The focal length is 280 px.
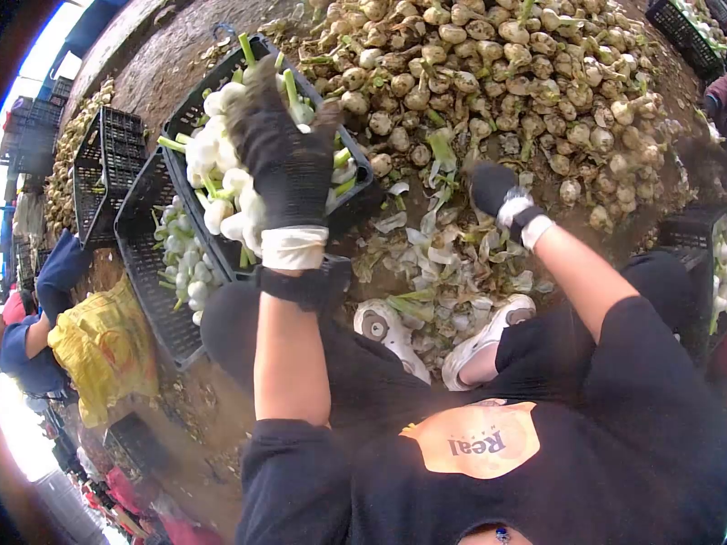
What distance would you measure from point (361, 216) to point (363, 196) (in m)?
0.044

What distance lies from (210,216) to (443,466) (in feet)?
1.553

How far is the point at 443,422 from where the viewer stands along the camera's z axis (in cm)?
24.4

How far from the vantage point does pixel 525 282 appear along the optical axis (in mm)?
568

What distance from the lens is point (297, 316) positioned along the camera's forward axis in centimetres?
23.5

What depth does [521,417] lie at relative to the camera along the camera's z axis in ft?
0.683

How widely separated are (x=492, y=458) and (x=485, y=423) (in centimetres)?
4.3

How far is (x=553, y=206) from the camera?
546mm

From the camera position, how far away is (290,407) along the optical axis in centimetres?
24.2

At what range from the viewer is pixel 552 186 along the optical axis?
1.734 feet

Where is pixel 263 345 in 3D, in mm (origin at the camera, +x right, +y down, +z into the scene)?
(-94, 67, 243)

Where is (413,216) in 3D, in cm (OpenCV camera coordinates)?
(10.9, -12.2, 59.5)

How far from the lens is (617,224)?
1.570 ft

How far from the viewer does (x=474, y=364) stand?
0.534m

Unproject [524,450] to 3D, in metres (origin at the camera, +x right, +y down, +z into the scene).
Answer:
(0.133, 0.155, 0.173)
